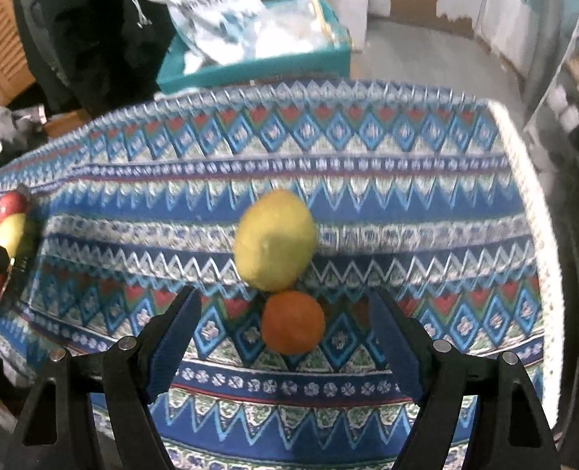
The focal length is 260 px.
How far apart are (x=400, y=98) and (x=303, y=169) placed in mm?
149

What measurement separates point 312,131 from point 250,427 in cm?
28.4

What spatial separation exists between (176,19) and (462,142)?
521 mm

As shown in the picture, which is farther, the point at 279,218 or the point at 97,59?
the point at 97,59

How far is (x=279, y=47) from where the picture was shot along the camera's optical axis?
1.241 ft

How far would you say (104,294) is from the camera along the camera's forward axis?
0.221 meters

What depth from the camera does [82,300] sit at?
214mm

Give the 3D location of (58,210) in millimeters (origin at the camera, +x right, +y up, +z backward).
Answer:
(-313, 29, -253)

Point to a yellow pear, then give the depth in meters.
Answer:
[275, 240], 0.177 meters

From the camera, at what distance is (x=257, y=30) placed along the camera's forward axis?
0.370 meters

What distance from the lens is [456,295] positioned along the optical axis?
0.626ft

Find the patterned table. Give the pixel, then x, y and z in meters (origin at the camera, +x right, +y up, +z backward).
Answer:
[380, 187], at (0.088, 0.046, -0.242)

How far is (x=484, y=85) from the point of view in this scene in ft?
2.605

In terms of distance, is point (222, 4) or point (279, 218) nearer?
point (279, 218)

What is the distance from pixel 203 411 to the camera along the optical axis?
165 millimetres

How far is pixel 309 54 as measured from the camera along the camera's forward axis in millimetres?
355

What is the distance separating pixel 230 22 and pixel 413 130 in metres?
0.392

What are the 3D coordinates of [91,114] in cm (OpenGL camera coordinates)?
(-68.3, 40.9, -64.3)
